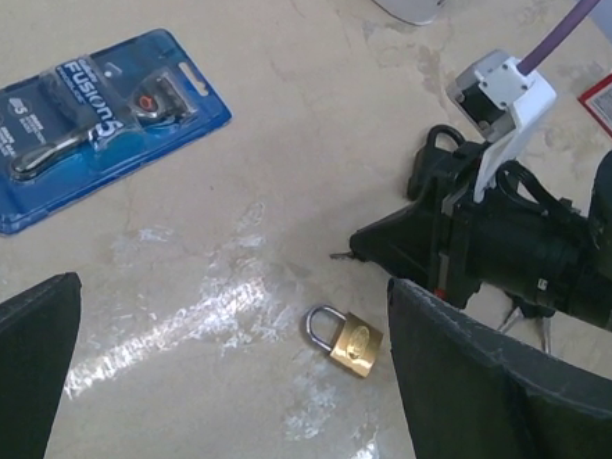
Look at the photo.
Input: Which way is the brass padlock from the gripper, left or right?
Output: Right
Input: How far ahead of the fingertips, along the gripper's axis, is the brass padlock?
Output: Approx. 10 cm
